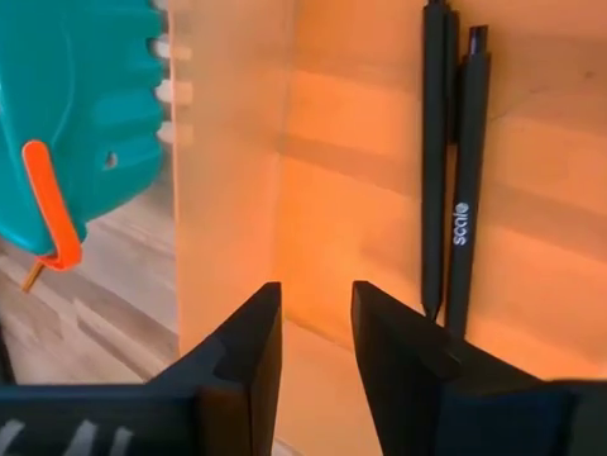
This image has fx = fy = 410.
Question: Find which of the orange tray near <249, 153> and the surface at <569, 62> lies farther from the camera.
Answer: The orange tray near <249, 153>.

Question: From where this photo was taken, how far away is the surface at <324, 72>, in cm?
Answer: 19.3 centimetres.

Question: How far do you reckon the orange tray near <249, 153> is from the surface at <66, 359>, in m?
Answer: 0.438 metres.

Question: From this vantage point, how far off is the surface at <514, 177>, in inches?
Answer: 6.6 inches.

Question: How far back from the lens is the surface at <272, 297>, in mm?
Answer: 95 millimetres.

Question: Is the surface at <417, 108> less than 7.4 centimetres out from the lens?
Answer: No.

